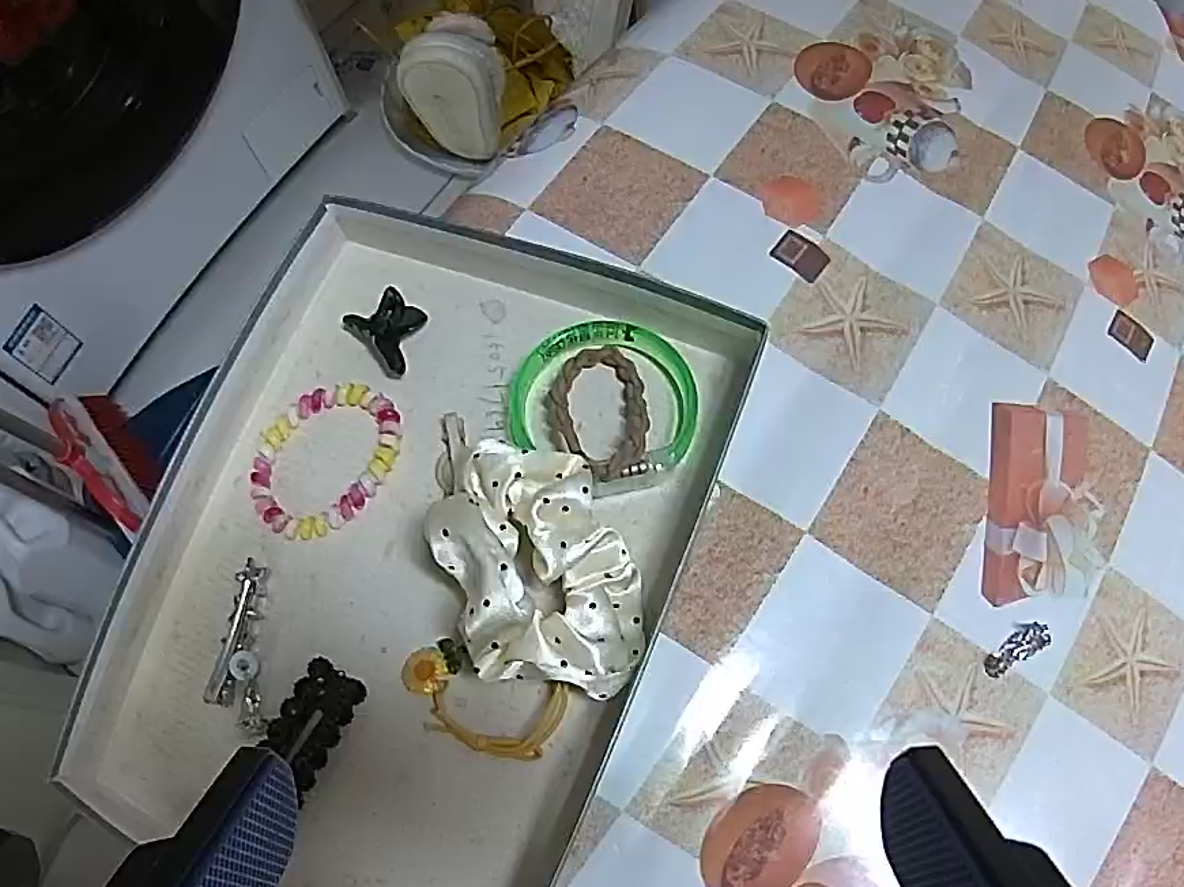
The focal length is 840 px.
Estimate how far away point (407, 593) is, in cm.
33.6
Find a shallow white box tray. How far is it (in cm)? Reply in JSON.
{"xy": [429, 852], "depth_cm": 31.1}
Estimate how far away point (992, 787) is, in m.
0.305
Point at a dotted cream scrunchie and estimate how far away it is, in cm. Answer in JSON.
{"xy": [512, 495], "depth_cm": 30.5}
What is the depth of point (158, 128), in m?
0.802
